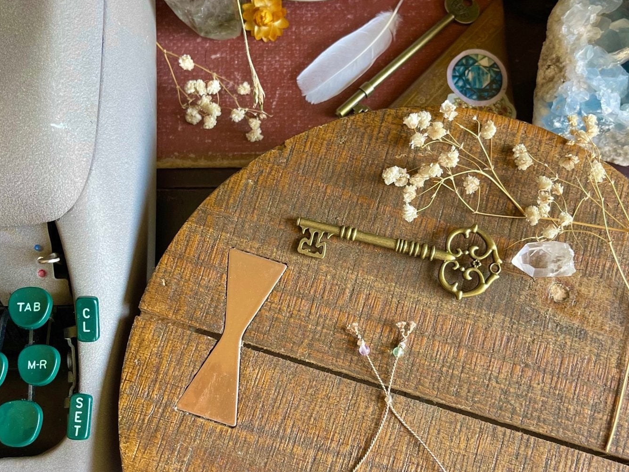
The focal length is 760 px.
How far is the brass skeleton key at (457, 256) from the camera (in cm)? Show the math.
Edges: (296, 251), (500, 259)
Real size ≈ 8.1 cm
Apparent size = √((500 - 296)² + (259 - 251)²) = 204 px
Depth = focal length × real size / apparent size = 760 × 8.1 / 204 = 30.2 cm
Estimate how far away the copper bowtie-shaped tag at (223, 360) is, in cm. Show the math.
Edges: (256, 255), (203, 418)
Real size ≈ 6.8 cm
Apparent size = √((256 - 203)² + (418 - 255)²) = 171 px
Depth = focal length × real size / apparent size = 760 × 6.8 / 171 = 30.2 cm
